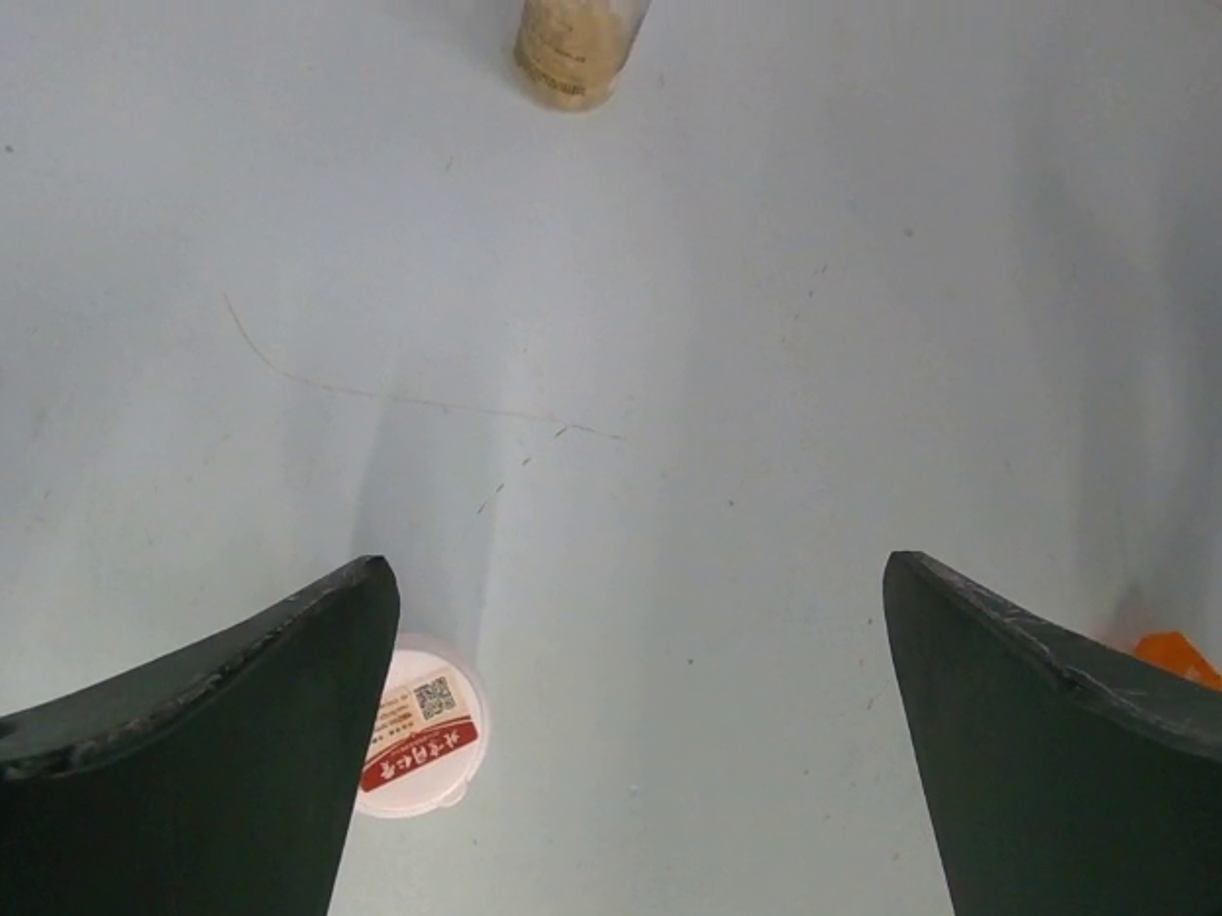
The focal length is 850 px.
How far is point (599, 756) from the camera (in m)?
0.323
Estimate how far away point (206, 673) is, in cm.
9.2
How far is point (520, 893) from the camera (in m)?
0.304
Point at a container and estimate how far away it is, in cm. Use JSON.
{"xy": [575, 40], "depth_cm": 34.7}
